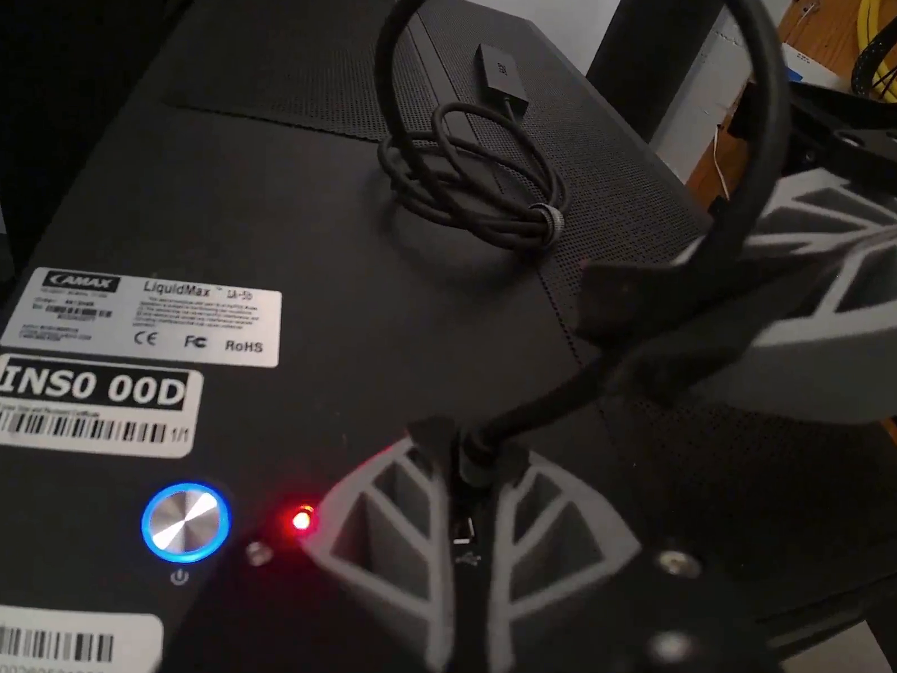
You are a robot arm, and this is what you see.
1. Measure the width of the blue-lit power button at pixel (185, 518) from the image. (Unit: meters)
0.018
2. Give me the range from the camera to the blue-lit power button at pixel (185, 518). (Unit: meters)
0.108
